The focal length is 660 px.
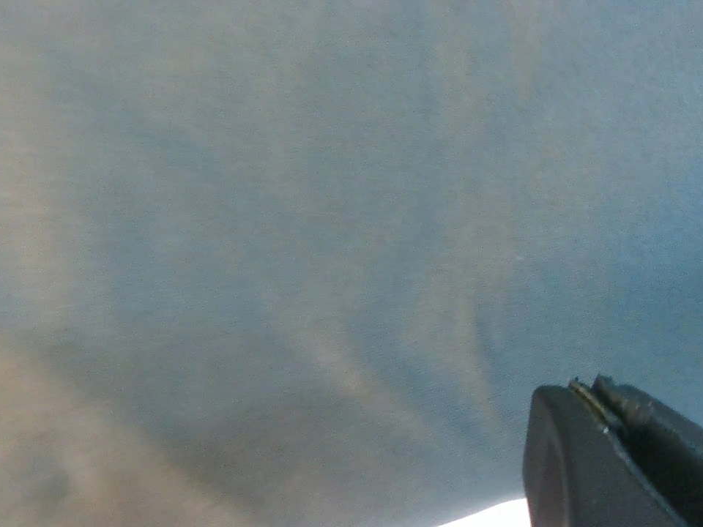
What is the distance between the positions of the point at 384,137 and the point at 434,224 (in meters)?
0.03

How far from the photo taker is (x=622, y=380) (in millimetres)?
249

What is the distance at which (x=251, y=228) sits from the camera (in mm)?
196

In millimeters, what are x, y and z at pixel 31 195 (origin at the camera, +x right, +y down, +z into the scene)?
(-87, -19, 178)

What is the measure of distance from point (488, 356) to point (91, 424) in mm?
130

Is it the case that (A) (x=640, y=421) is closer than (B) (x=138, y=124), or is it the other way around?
(A) (x=640, y=421)

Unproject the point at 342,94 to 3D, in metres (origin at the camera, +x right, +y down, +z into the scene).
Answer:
(-0.003, -0.050, 0.197)

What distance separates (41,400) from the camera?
0.618 feet

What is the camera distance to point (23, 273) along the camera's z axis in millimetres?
181

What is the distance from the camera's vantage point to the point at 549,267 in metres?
0.23

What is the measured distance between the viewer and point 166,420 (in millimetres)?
200

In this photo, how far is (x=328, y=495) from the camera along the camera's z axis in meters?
0.22

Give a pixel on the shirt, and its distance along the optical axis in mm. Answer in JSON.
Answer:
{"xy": [228, 220], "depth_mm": 194}

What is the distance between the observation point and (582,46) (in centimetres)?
22.0

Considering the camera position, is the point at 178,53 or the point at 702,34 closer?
the point at 178,53

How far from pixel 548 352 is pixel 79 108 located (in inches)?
6.75

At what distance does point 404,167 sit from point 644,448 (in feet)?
0.42

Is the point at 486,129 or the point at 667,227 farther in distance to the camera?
the point at 667,227
